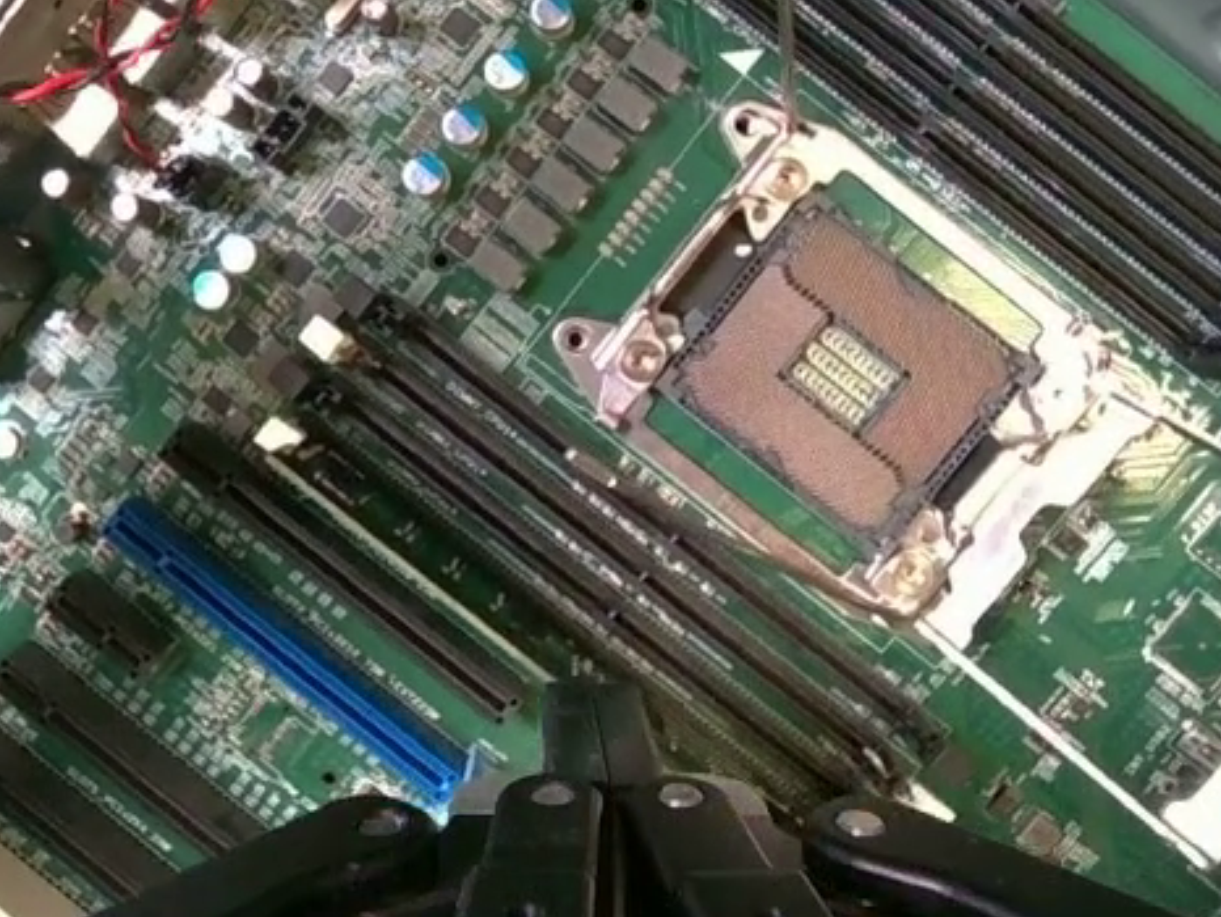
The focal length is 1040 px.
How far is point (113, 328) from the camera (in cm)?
22.1
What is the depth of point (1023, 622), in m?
0.21
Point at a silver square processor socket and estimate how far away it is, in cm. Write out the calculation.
Position in the image: (855, 381)
Endpoints: (729, 533), (966, 230)
Apparent size = √((966 − 729)² + (533 − 230)²) = 385 px
True size ≈ 7.9 cm
Depth = focal length × true size ÷ apparent size = 1040 × 7.9 ÷ 385 = 21.3 cm
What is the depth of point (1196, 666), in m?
0.21
